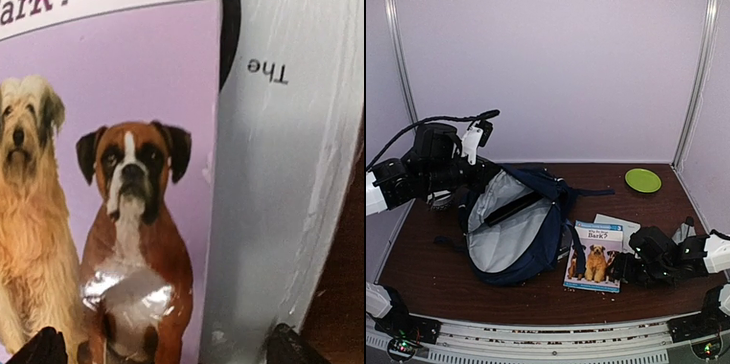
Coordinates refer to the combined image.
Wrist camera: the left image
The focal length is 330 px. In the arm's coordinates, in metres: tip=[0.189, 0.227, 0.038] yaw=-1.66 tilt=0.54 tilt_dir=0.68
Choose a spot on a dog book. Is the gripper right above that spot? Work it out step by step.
Dog book: pixel (79, 184)
Where the gripper would land: (165, 345)
Error right in the image ≈ -0.028 m
Error up in the image ≈ 0.051 m
Image right, in the arm's axes = (cos(yaw), sin(yaw)) = (cos(-1.66), sin(-1.66)) = (-0.089, -0.996)
Image up, in the arm's axes = (-sin(yaw), cos(yaw)) = (0.996, -0.089)
Move = error right × image right + error up × image up = -0.028 × (-0.089, -0.996) + 0.051 × (0.996, -0.089) = (0.053, 0.023) m
Target = tip + move = (0.189, 0.227) + (0.053, 0.023) = (0.242, 0.250) m
Distance to move = √(0.053² + 0.023²) = 0.058 m
Lined up (within 0.02 m)? 0.058 ≥ 0.02, so no
